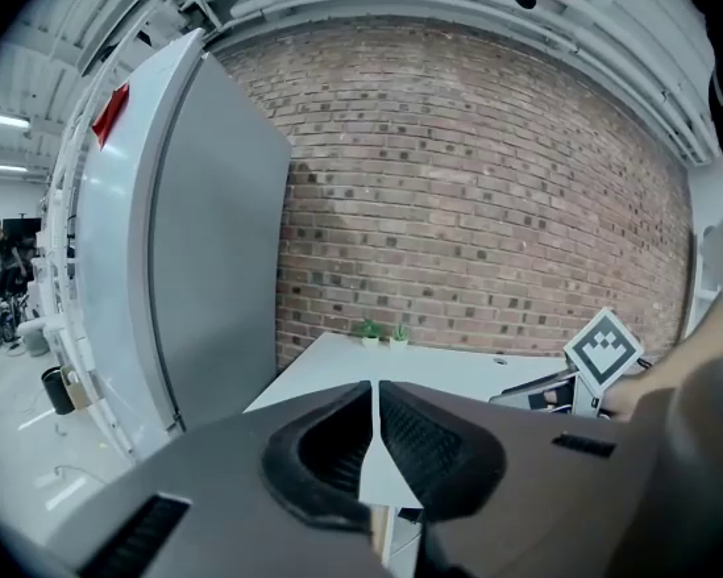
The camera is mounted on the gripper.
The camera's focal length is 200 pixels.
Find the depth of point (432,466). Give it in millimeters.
About 62 mm.
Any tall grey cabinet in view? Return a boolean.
True
